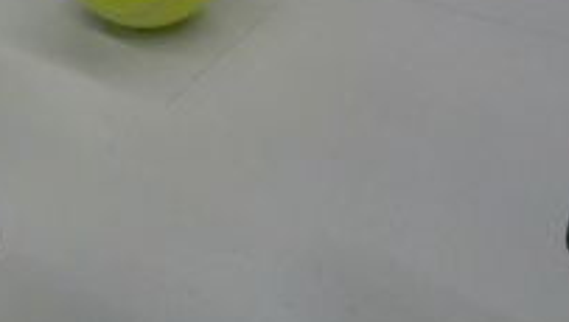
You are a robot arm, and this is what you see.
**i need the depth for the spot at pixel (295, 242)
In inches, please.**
About 6.9 inches from the camera.

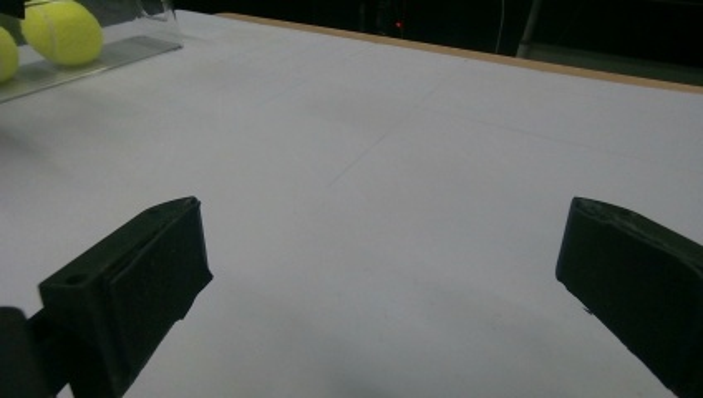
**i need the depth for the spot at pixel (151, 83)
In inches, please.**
About 13.9 inches from the camera.

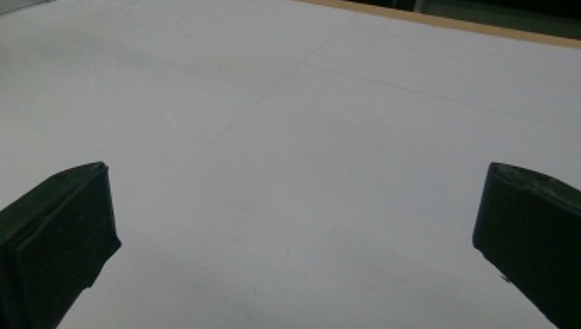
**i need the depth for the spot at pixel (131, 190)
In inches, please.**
About 7.1 inches from the camera.

